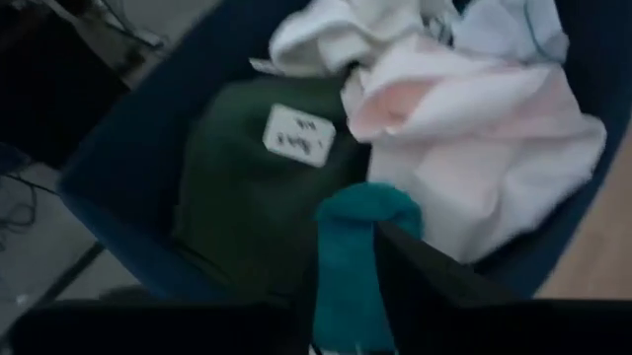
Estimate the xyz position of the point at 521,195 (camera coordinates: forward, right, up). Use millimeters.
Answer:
(193, 124, -9)

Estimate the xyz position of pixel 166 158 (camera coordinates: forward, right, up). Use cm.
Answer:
(26.5, -12.7, 1.8)

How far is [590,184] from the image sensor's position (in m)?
0.184

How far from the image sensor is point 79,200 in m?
0.212

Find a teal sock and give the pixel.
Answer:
(357,258)

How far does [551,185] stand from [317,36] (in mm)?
199

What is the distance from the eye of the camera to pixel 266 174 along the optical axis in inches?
9.17

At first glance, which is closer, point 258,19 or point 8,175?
point 258,19

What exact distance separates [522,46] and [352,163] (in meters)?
0.135

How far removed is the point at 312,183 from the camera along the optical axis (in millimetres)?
228

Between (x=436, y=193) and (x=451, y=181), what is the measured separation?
0.012 metres

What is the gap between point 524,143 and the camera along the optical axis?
19.7 centimetres

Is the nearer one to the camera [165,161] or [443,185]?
[443,185]

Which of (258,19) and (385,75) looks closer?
(385,75)

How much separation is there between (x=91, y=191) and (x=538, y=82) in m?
0.298

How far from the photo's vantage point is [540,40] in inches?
8.10

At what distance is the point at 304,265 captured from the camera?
73mm

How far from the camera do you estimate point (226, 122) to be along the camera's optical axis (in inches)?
9.54
